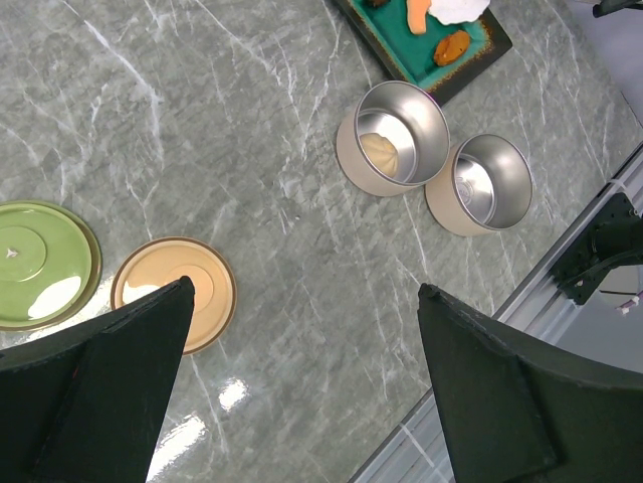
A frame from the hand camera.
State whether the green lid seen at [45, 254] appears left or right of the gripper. left
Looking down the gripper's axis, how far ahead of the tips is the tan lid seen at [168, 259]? roughly 14.4 centimetres
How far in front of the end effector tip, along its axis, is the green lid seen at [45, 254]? roughly 12.4 centimetres
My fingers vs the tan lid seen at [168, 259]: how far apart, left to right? left by 14.1 centimetres
